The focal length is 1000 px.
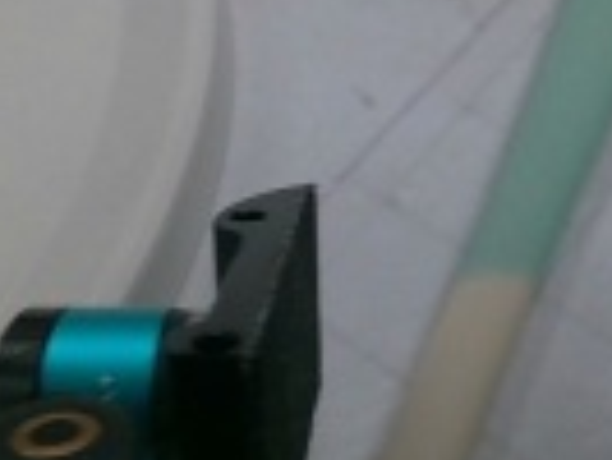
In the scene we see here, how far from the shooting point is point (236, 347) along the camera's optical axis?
0.228 feet

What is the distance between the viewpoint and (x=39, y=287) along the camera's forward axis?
0.117 meters

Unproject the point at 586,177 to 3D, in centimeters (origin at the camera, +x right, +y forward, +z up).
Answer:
(3.9, 13.4, 0.7)

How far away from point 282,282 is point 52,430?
22 millimetres

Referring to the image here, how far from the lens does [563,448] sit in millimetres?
114

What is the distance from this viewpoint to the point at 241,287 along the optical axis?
7.7cm

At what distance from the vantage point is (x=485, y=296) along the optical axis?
0.408 feet

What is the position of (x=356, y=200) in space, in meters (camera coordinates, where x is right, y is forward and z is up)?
(0.007, 0.134, 0.004)

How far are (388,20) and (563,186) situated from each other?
0.129ft

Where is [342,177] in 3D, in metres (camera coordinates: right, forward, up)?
(0.005, 0.136, 0.007)

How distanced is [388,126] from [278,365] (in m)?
0.071

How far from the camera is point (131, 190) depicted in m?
0.123

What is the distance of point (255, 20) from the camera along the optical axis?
15.3 centimetres

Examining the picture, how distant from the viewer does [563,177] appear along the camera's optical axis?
0.133 m

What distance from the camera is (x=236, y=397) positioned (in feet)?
0.223
